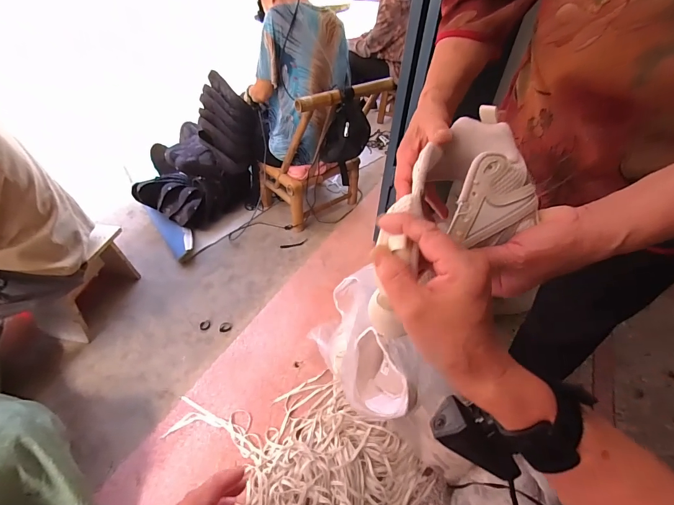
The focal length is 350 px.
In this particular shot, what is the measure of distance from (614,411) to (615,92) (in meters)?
1.07

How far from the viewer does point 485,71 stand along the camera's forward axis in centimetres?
96.1

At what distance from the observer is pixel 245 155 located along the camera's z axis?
56.21 inches

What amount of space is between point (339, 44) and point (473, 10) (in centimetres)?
89.7

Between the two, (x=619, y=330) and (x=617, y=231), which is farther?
(x=619, y=330)

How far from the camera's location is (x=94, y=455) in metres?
0.88

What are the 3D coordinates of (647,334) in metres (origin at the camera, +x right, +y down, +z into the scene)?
(1.144, 0.303, 1.280)

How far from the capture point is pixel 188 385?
104.2cm

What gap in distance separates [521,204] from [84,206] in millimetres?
1872

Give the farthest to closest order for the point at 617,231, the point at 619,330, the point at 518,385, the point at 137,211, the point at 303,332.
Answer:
the point at 137,211
the point at 619,330
the point at 303,332
the point at 617,231
the point at 518,385

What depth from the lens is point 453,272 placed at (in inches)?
8.43

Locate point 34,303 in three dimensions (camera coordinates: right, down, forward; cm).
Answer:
(-79.7, 13.3, 91.4)

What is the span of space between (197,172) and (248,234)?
0.33 m

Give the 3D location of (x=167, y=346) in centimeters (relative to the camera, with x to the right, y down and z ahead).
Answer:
(-53.7, 29.9, 110.3)

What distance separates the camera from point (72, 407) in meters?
0.94

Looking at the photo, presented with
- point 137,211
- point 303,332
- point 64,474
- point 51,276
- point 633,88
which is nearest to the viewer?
point 633,88

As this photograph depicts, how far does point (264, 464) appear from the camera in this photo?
2.811 ft

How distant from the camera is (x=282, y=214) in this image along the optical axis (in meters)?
1.65

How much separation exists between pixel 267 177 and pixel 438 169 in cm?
119.0

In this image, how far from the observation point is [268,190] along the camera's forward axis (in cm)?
161.0

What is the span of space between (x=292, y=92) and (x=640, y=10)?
40.79 inches

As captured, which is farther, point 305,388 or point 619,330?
point 619,330

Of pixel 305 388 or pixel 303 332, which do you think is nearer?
pixel 305 388
